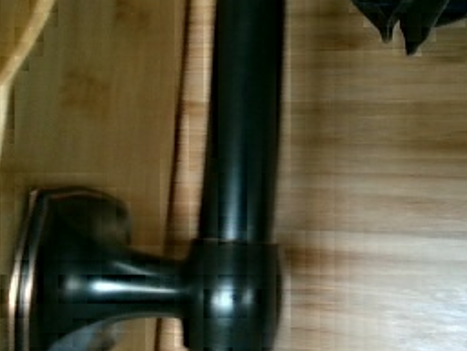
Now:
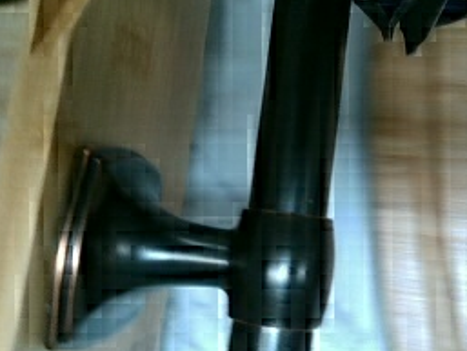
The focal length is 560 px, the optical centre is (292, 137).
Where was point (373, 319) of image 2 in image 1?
hidden
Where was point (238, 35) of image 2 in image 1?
out of view
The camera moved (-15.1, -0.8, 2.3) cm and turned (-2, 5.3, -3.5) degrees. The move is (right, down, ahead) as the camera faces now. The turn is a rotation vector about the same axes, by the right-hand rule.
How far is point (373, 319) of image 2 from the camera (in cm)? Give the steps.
Match in image 1: hidden, so can't triangulate
Estimated depth ≈ 22.3 cm
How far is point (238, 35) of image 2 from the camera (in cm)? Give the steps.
Match in image 1: out of view, so can't triangulate
Estimated depth ≈ 23.9 cm
